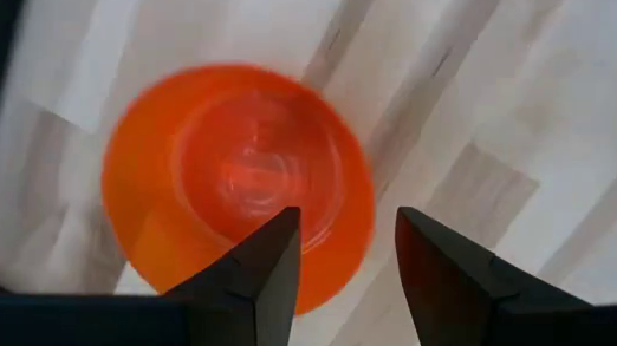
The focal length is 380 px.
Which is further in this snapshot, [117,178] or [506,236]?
[506,236]

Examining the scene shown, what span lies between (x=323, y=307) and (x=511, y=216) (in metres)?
0.115

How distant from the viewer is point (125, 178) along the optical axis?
0.184 m

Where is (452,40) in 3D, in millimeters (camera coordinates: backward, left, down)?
(-175, -67, -62)

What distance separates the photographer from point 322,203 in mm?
203

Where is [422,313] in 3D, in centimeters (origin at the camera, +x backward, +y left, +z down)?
(-8.7, -2.6, 3.2)

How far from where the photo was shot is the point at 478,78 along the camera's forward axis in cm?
17.9

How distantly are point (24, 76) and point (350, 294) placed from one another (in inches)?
8.51

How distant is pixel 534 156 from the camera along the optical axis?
18.7 cm

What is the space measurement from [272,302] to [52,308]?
40 millimetres

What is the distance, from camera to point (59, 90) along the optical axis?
0.669ft

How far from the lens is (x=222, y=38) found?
18.6 cm

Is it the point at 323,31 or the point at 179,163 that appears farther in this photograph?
the point at 179,163

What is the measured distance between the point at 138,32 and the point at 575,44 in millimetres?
208

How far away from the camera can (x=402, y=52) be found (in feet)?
0.588

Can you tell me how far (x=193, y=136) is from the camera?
0.199m
